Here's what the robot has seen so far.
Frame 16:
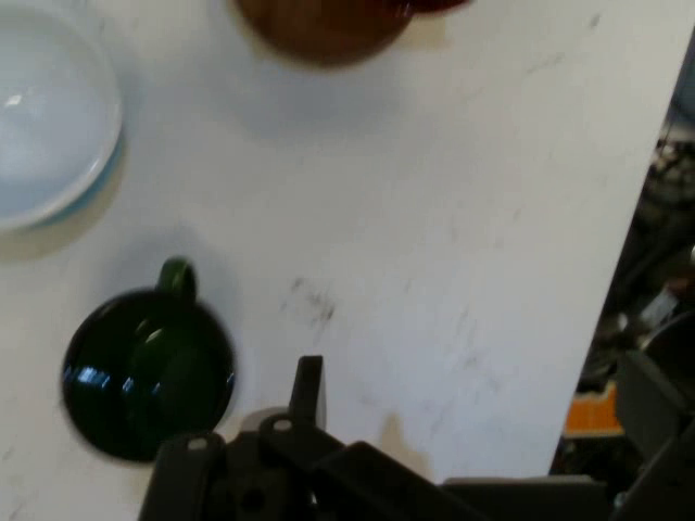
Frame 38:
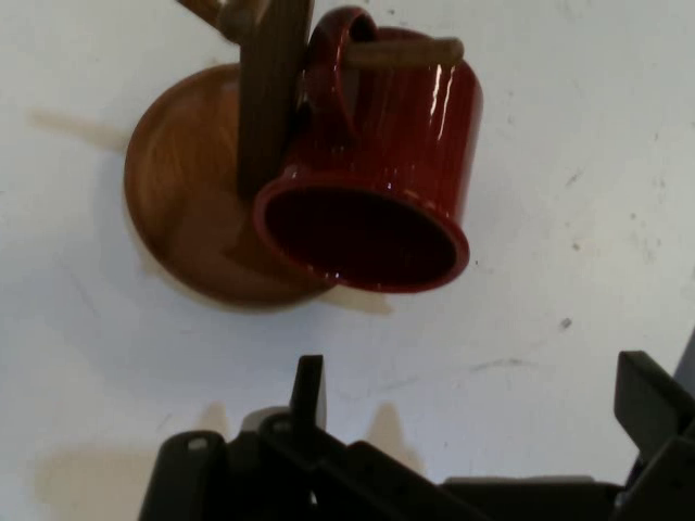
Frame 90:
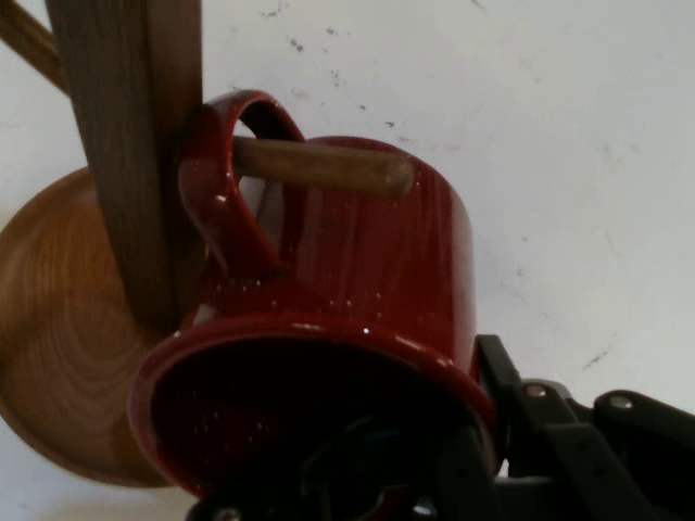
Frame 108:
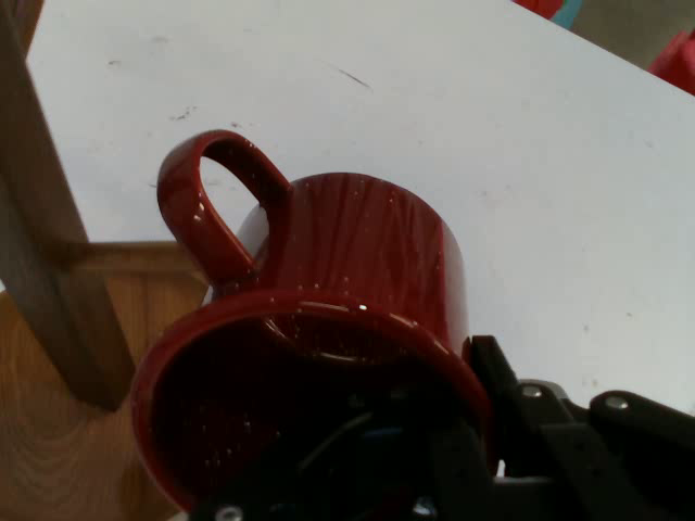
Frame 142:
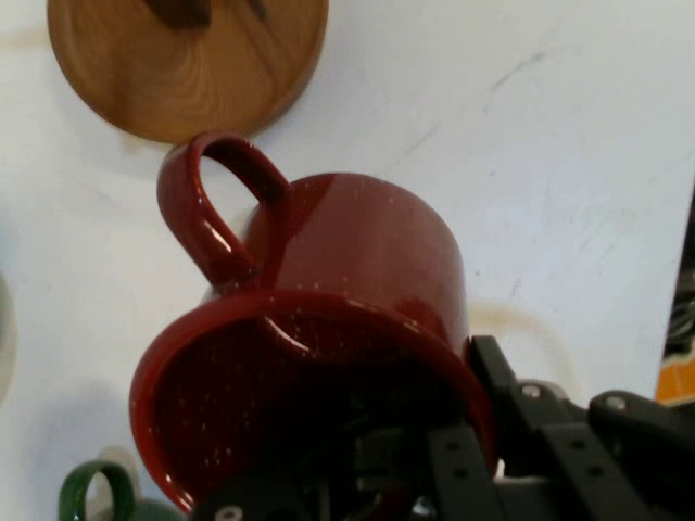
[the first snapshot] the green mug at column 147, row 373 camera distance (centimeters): 39
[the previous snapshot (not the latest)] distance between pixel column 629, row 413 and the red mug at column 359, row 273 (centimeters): 6
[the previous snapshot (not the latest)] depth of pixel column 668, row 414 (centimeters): 13
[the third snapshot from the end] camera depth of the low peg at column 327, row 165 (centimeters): 14
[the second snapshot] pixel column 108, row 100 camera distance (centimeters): 40
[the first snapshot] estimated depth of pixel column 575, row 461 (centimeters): 76
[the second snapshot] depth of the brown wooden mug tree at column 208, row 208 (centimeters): 37
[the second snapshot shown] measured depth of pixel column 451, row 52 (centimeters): 23
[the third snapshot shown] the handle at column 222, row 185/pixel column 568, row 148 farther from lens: pixel column 568, row 148
